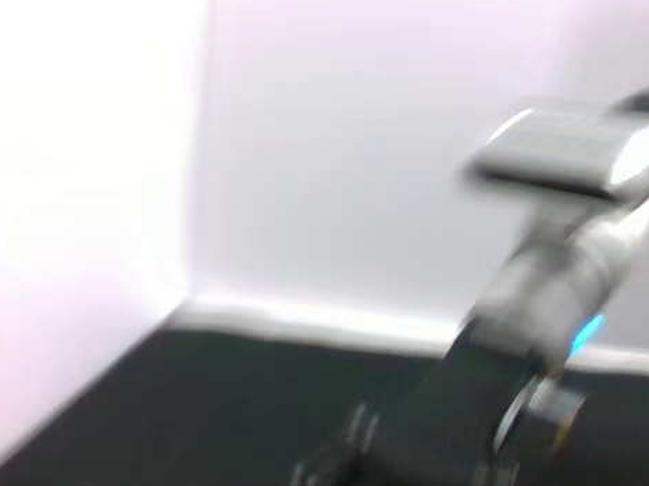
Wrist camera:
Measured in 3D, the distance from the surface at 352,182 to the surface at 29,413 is 40.9 centimeters.
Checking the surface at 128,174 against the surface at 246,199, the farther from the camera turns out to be the surface at 246,199.
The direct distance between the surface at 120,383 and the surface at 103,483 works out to 15.3 centimeters.
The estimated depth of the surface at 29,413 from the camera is 66.0 centimeters.
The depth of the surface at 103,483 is 59.7 centimeters.
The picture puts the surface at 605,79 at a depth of 83.2 centimeters.
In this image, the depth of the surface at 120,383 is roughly 74.1 centimeters.
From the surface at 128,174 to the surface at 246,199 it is 19.3 centimeters.
